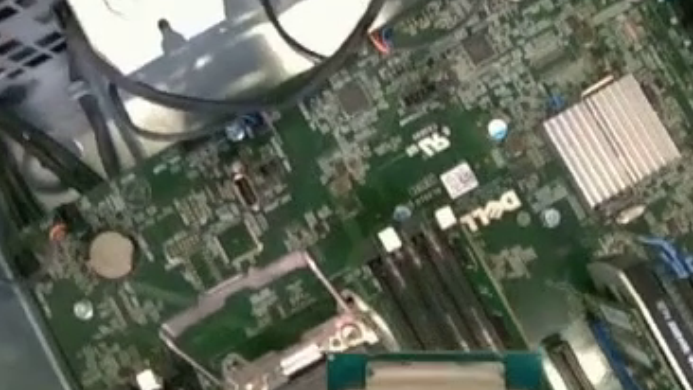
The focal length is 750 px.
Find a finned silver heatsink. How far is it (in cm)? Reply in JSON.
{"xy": [610, 144], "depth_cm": 31.5}
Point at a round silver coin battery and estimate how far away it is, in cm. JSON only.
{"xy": [112, 248], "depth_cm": 31.9}
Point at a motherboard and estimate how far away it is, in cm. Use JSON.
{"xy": [538, 65], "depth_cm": 32.6}
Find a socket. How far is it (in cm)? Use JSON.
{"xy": [256, 324], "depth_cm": 32.0}
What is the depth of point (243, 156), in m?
0.326
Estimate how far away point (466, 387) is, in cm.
15.4
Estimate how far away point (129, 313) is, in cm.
32.2
